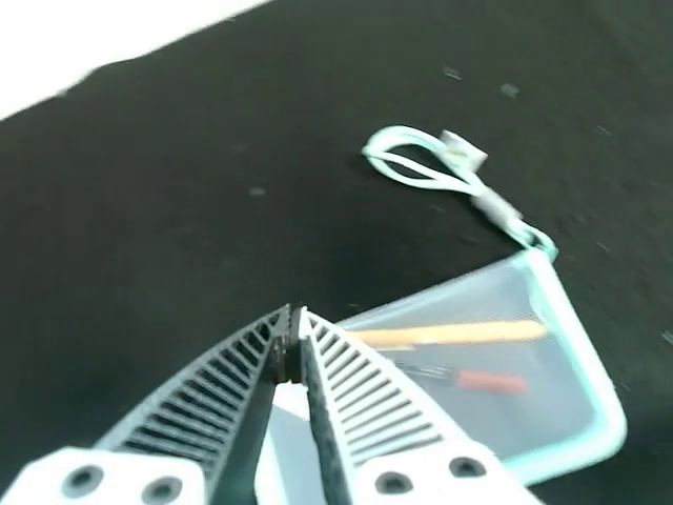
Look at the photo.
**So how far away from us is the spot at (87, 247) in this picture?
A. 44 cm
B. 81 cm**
A

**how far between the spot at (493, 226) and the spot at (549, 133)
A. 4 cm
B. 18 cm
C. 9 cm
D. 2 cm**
C

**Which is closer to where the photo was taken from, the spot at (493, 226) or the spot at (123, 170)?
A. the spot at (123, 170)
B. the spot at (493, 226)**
B

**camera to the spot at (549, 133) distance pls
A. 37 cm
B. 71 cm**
A

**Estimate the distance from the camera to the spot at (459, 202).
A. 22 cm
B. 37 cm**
B

